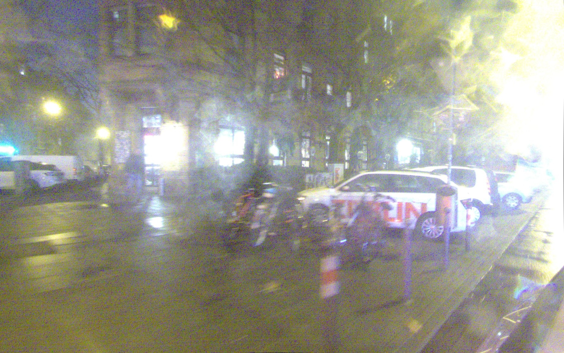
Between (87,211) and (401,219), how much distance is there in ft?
26.5

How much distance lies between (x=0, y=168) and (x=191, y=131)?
29.8 feet

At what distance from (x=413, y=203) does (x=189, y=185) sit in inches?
344

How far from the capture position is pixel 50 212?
778 cm

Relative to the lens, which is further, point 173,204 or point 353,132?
point 353,132

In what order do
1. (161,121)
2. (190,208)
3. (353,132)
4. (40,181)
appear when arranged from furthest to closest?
(353,132) → (40,181) → (161,121) → (190,208)

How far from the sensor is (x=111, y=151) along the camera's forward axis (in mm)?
12890

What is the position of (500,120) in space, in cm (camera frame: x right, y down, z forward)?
(4886, -1107, 6399)

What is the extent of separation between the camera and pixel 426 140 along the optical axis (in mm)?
31526

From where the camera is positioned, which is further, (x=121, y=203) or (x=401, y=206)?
(x=121, y=203)

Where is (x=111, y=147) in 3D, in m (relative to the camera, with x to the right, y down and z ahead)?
(-7.37, -1.10, 12.87)

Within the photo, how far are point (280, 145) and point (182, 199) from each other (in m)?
5.19

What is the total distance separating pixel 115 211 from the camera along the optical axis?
8.11 meters

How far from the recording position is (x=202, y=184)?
1147 cm

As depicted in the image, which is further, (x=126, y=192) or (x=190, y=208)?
(x=126, y=192)

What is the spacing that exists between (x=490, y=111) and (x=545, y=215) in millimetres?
56072

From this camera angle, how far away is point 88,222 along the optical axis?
662 centimetres

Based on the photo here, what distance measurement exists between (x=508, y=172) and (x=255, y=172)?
10.7 meters

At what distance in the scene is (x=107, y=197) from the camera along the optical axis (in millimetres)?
11196

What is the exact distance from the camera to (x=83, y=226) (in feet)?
20.3

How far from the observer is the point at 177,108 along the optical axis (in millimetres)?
12114

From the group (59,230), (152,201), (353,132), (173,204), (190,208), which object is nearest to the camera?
(59,230)

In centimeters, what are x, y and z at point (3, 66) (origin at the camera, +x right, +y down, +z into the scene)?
(-369, -138, 391)
